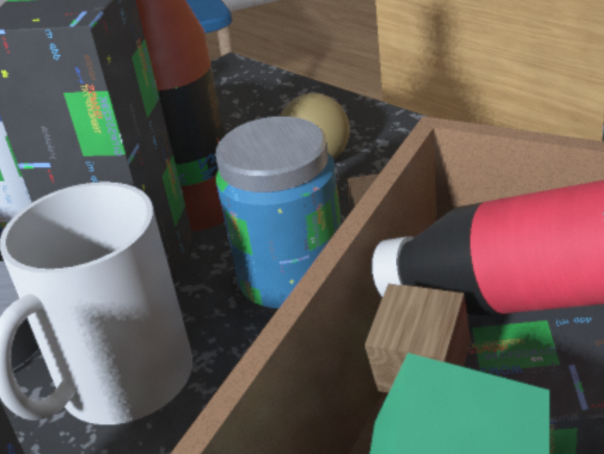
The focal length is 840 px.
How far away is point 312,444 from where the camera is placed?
0.39 metres

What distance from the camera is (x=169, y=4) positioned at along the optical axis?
0.53 m

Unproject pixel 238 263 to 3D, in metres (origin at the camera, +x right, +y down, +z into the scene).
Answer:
(-0.040, 0.023, 0.524)

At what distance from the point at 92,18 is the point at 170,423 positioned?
224 mm

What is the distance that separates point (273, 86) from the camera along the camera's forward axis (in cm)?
78.8

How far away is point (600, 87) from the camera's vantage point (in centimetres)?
86.1

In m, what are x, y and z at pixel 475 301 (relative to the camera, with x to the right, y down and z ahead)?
(0.073, 0.031, 0.354)

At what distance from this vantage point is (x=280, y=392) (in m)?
0.34

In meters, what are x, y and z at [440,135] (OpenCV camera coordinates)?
(0.076, -0.050, 0.458)

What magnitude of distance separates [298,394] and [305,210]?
14.8 cm

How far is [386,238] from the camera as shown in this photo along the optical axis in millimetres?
423

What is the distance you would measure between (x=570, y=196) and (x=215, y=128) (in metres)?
0.31

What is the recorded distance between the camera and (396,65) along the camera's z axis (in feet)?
3.46

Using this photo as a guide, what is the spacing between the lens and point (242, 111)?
0.75m

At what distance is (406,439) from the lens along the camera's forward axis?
0.26 metres

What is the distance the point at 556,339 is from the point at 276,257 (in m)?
0.19
